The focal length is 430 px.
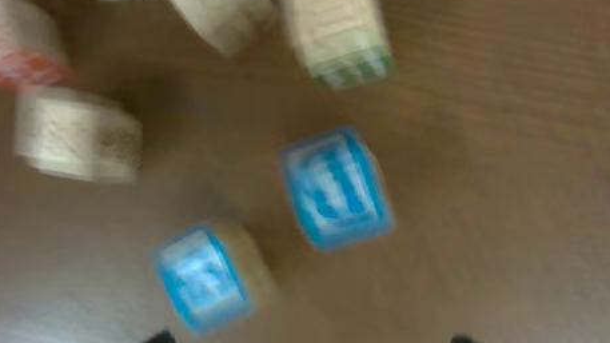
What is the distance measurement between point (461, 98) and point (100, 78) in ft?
0.559

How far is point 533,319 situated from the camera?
165 mm

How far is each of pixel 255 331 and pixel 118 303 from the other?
73mm

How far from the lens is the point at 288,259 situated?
0.625ft

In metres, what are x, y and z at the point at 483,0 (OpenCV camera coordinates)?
(0.071, -0.067, 0.174)

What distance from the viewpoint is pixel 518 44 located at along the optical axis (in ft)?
0.557

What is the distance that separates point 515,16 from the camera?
0.171m

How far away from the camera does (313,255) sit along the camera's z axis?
18.8 cm

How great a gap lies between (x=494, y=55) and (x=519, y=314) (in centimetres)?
10.3

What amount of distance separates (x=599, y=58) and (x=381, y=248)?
0.110 metres

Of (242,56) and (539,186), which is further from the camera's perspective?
(242,56)

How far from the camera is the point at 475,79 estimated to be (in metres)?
0.173

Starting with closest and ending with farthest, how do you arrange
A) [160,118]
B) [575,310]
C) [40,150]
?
1. [575,310]
2. [40,150]
3. [160,118]

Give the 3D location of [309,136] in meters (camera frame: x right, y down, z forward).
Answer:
(0.002, -0.015, 0.190)

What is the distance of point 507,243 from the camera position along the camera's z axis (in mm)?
168

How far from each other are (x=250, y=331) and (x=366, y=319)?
0.054m

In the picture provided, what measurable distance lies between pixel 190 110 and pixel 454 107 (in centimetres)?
11.8

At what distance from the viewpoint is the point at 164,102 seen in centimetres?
20.8

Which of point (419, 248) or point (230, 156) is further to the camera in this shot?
point (230, 156)

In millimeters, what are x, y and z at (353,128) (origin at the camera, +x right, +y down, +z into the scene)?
(20, -18, 185)

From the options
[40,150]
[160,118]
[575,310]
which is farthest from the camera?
[160,118]

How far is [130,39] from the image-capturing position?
0.214 meters

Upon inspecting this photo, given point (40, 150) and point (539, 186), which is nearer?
point (539, 186)
